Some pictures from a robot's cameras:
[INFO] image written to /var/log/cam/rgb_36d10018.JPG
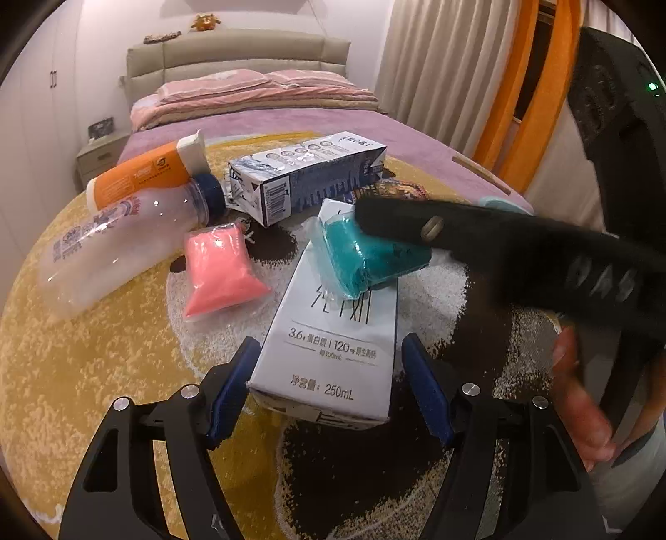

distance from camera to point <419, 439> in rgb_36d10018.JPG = 11.0 cm
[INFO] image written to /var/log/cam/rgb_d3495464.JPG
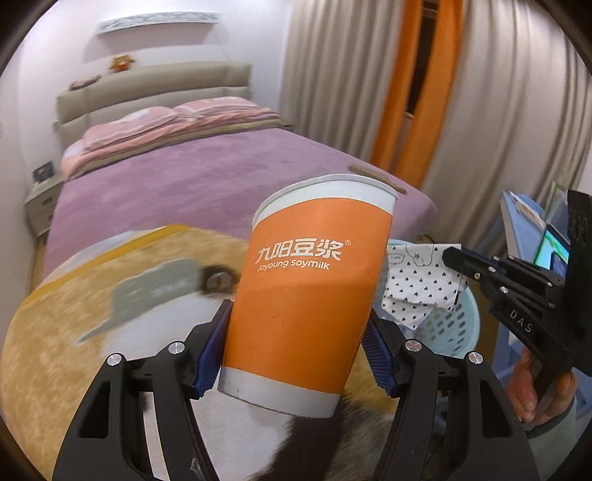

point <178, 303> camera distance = 22.7 cm
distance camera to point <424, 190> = 161.7 cm
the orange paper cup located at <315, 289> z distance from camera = 8.4 cm
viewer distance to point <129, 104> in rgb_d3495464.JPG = 119.3 cm
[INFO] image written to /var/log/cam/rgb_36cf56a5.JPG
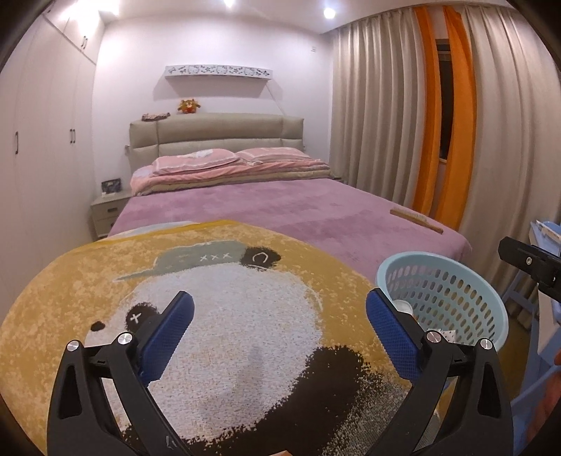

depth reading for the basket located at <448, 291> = 35.4 cm
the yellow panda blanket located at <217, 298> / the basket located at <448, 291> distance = 46.0 cm
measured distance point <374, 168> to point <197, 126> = 185.5 cm
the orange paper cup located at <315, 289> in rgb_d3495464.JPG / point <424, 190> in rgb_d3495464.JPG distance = 191.5 cm
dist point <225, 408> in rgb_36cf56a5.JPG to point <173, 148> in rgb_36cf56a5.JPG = 212.7 cm
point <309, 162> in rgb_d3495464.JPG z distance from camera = 116.4 cm
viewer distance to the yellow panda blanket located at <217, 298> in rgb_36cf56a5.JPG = 22.4 cm
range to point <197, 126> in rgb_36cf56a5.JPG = 181.7 cm
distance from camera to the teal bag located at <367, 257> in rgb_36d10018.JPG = 11.2 cm
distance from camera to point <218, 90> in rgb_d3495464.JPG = 171.6 cm
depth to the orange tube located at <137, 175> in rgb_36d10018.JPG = 13.8 cm
